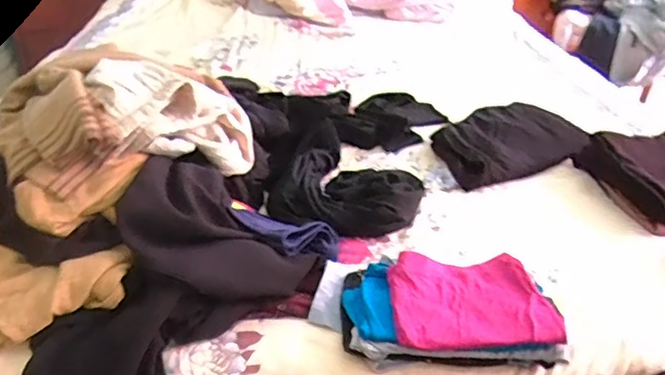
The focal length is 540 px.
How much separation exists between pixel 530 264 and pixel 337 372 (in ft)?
1.122

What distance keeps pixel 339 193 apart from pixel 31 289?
0.456 m

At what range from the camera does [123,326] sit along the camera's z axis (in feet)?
1.971

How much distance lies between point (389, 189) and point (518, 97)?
119.6 centimetres

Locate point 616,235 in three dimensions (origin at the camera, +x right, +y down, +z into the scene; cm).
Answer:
(46.5, 7.8, 89.7)

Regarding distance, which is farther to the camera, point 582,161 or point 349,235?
point 582,161

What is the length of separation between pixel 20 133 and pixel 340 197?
45.5 cm

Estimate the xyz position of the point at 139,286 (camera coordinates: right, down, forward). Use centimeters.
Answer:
(-21.9, 11.3, 61.4)

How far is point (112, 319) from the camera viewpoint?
23.71 inches

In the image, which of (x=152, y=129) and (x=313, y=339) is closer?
(x=313, y=339)

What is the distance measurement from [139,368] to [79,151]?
0.265 m

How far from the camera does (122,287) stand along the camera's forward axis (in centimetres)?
61.8

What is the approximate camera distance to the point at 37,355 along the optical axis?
583 millimetres

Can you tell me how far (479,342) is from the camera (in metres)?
0.600

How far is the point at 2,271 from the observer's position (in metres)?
0.637

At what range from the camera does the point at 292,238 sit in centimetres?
73.3

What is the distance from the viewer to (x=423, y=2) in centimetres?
199.3

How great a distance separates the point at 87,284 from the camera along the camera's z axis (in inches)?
23.86

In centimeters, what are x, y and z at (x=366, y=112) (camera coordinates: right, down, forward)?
(7.1, -15.8, 114.6)

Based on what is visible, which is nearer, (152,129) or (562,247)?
(152,129)

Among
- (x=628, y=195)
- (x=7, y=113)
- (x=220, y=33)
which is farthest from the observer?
(x=220, y=33)

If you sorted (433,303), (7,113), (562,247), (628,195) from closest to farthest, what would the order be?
(433,303) → (7,113) → (562,247) → (628,195)

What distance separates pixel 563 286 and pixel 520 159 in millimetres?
372
